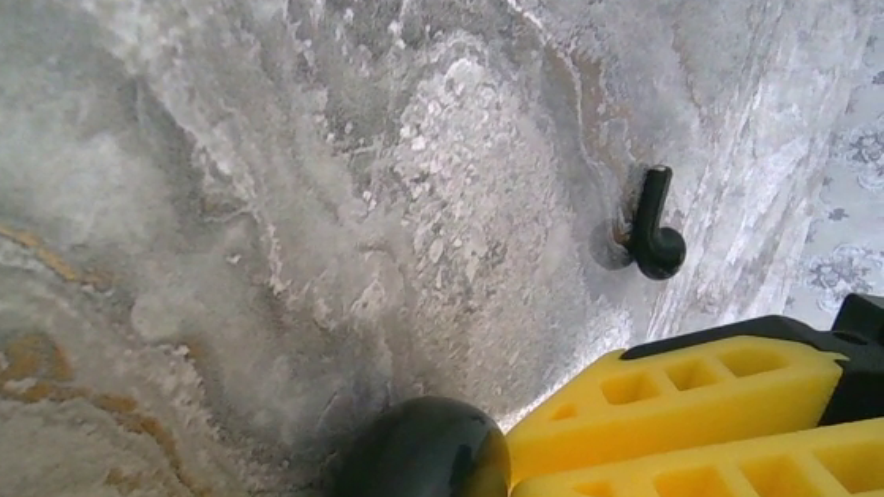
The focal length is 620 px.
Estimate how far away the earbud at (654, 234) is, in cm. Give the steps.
Actual span: about 2.9 cm
Edge pixels: (644, 181), (663, 279)
Span in the image = sqrt((663 - 644)^2 + (279 - 181)^2) = 100 px
Depth = focal length * actual span / span in the image = 620 * 2.9 / 100 = 18.0 cm
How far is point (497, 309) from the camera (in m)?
0.127
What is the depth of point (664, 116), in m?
0.172
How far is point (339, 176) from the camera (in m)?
0.082
